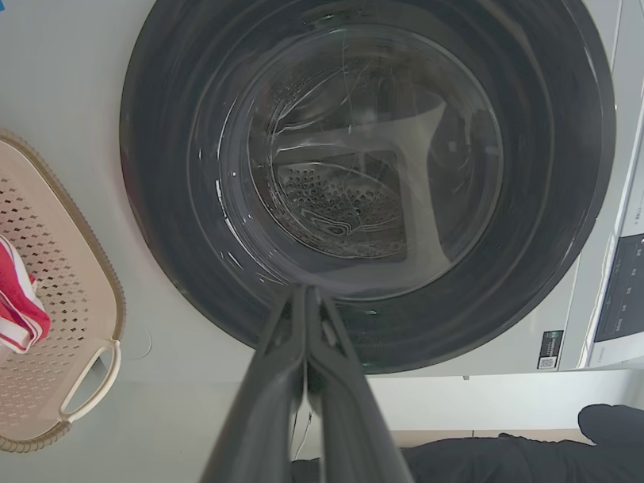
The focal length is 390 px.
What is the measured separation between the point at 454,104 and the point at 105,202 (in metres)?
0.377

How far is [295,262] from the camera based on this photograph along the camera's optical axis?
467mm

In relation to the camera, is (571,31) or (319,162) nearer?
(571,31)

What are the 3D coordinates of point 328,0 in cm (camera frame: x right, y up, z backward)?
(0.6, 20.6, -33.8)

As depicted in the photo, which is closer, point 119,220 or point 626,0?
point 626,0

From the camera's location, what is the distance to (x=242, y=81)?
0.370 m

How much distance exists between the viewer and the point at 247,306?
1.449 ft

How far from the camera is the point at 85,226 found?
417 mm

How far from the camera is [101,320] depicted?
0.455m

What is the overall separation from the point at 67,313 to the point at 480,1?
53.3 centimetres

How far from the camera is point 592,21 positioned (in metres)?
0.303

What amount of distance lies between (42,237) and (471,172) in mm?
454

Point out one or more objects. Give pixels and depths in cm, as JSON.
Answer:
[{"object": "cream basket", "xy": [64, 215], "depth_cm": 39.9}, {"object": "washing machine", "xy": [64, 73], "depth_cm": 36.9}]

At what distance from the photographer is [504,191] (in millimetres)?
369

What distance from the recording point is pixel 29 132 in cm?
39.2

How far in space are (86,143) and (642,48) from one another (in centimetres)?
51.7

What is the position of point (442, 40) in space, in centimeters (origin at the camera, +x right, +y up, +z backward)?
(10.6, 17.8, -35.0)
